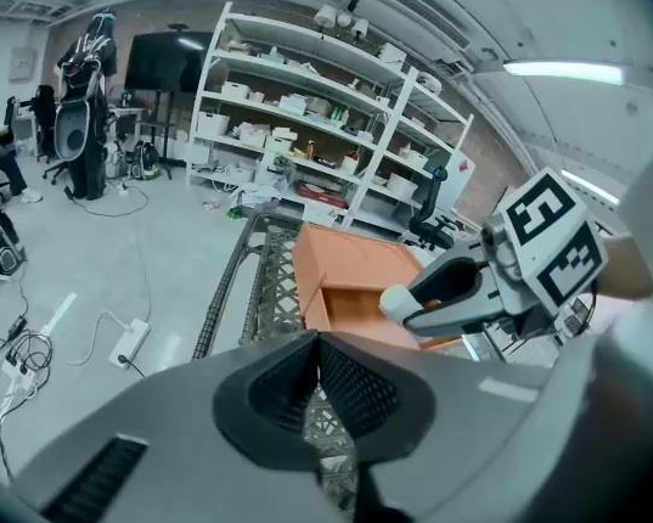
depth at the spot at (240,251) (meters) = 0.32
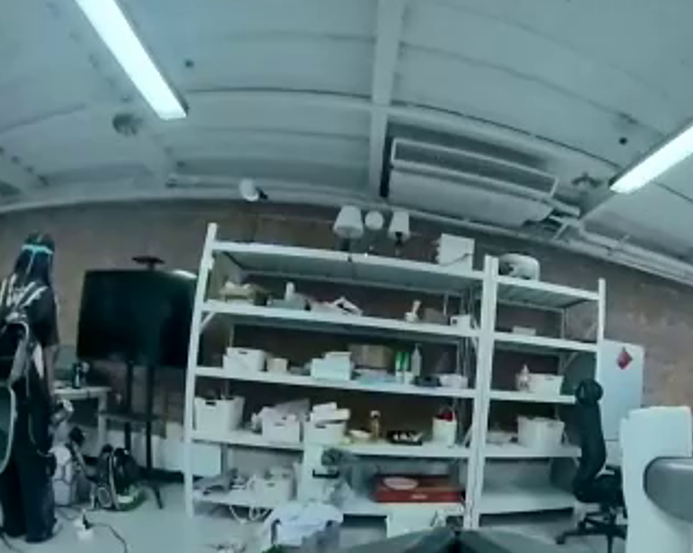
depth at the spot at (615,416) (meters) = 1.84
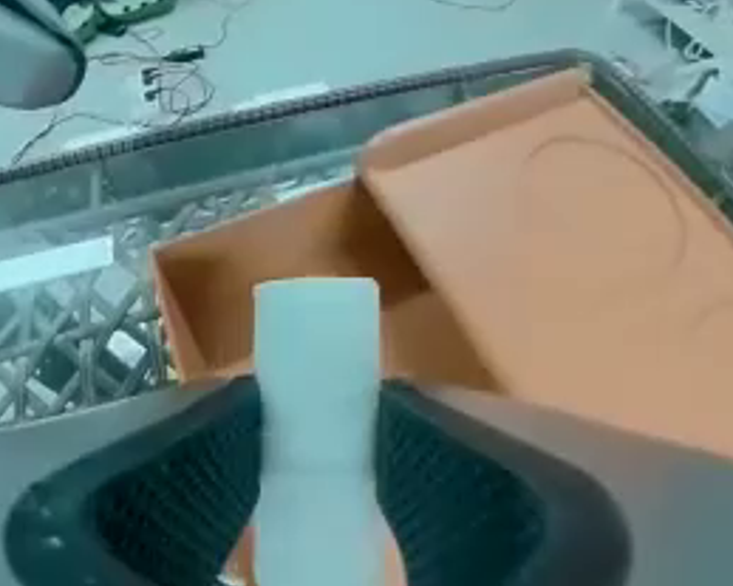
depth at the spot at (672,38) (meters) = 1.53
